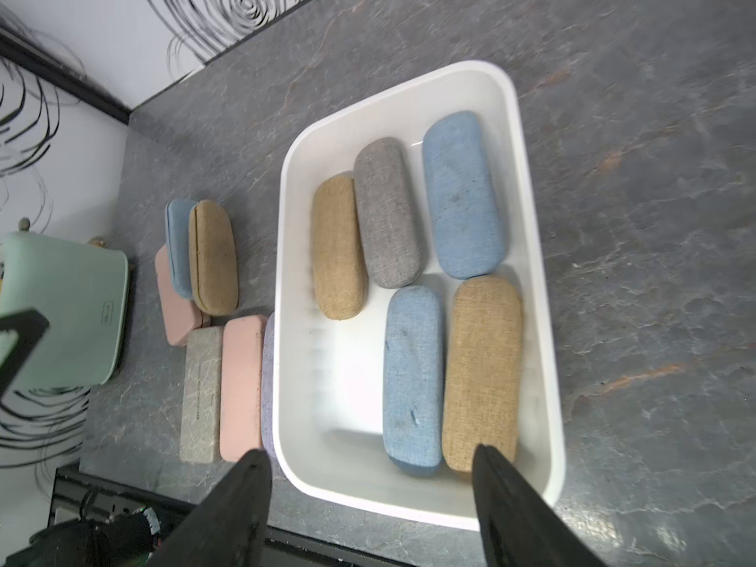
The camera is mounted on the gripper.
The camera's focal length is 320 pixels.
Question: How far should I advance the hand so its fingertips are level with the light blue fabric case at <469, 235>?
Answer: 217 millimetres

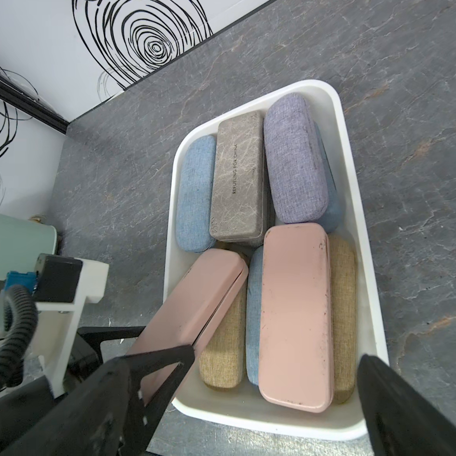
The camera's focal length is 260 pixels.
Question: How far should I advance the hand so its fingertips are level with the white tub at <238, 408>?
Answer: 103 millimetres

